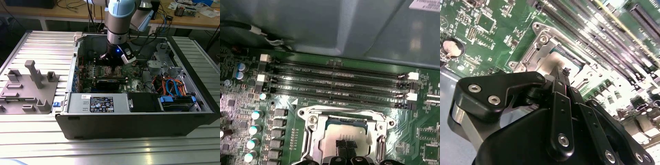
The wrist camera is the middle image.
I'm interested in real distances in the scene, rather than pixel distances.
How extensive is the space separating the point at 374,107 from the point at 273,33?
12.2 centimetres

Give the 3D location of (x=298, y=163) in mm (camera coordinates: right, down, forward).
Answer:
(-20, 53, 108)

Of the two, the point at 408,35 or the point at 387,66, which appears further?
the point at 387,66

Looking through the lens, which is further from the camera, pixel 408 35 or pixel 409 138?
pixel 409 138

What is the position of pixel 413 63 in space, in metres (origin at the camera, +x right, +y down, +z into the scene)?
(0.088, -0.020, 0.171)

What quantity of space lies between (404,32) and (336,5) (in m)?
0.049

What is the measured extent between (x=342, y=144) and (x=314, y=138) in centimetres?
3.1

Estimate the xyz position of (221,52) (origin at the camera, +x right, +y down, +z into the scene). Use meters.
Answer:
(-0.117, -0.033, 0.183)

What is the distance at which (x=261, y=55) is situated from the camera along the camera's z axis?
164 millimetres

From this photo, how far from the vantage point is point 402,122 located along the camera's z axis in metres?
0.173

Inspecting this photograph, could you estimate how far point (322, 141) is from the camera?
166mm

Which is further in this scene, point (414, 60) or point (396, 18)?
point (414, 60)

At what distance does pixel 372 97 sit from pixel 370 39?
7.0cm

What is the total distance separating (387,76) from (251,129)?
0.148 m

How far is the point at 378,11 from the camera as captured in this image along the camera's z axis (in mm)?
87

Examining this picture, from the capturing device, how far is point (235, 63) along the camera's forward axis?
0.596ft

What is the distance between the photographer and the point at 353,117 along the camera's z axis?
171 mm

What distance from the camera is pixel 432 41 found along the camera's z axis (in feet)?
0.375

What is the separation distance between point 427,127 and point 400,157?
0.140ft

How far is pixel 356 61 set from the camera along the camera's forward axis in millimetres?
179

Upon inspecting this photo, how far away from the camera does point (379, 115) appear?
0.172 m
